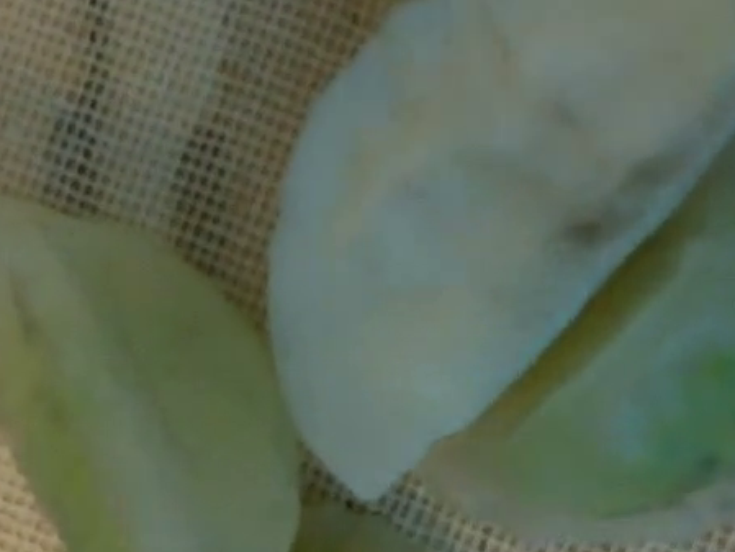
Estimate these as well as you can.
please estimate depth for point (573,126)
Measure in inches. Don't use digits. Answer: Five inches.
Point (218,154) is how far from the camera? Measure in inches. Don't use digits. Answer: Six inches.
Out of point (51,113) and point (637,161), which is closer in? Answer: Point (637,161).
Could you estimate how far point (691,154) is from the camera? Measure in inches. Don't use digits. Answer: Five inches.
How far away from the viewer does point (35,279) sit? Measure in inches. Don't use digits. Answer: Five inches.
What's the z-distance of point (606,197) from the camera? Measure in inches. Don't use digits. Answer: Five inches.
